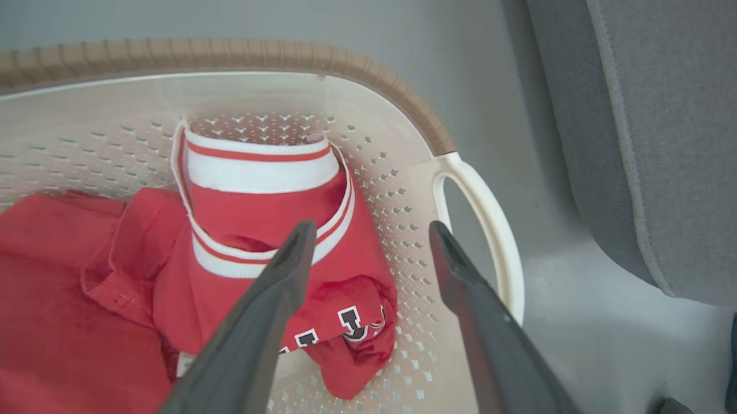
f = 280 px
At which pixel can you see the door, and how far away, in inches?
Not in view.
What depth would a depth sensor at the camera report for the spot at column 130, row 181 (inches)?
About 7.4 inches.
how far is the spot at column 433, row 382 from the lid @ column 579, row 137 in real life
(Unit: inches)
No lid visible.
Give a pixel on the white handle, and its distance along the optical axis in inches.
column 490, row 218, 5.4 inches
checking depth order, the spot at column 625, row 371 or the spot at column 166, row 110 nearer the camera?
The spot at column 166, row 110.
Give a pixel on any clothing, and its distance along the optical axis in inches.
column 258, row 213, 6.1 inches
